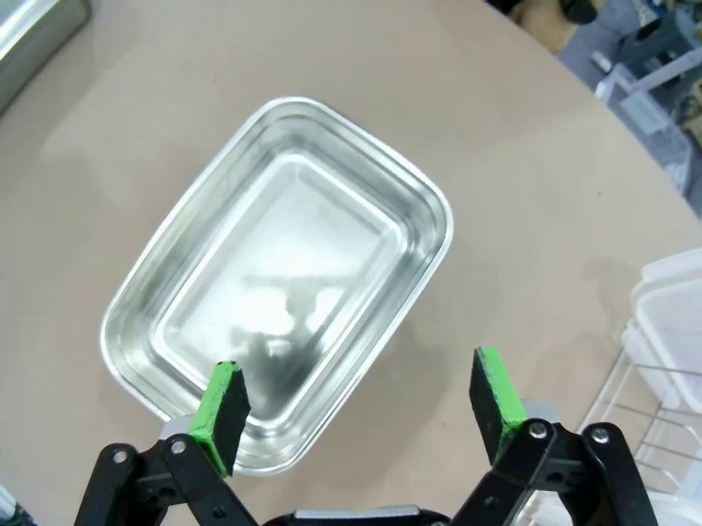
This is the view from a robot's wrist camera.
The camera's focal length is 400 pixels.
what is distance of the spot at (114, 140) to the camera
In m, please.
0.241 m
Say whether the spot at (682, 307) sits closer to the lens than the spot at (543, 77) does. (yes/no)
yes
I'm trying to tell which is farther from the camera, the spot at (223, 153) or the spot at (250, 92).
the spot at (250, 92)
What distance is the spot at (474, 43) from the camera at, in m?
0.286 m
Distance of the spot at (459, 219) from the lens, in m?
0.270 m
